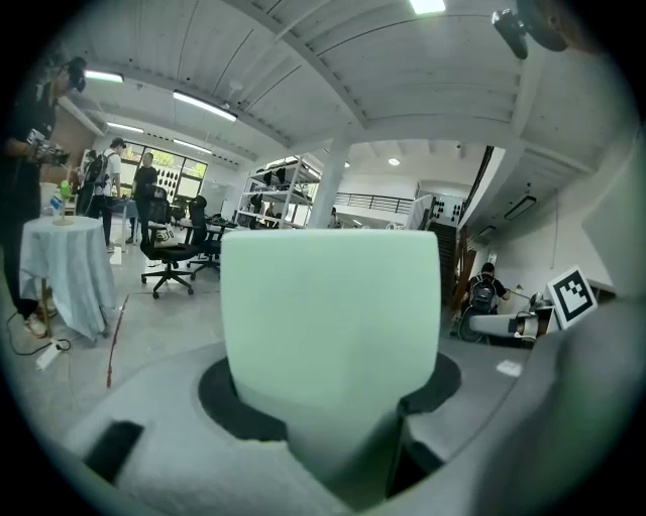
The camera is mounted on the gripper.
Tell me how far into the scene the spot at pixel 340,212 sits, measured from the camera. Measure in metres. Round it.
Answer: Approximately 9.06 metres
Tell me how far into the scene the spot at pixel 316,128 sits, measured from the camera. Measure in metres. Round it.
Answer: Approximately 2.38 metres
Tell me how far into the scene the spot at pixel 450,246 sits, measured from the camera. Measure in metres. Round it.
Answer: Approximately 4.70 metres
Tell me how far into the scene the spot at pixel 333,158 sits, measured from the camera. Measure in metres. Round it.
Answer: Approximately 2.17 metres
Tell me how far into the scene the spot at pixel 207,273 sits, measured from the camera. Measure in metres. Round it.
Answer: Approximately 1.90 metres
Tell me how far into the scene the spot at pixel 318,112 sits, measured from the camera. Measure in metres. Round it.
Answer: Approximately 1.92 metres
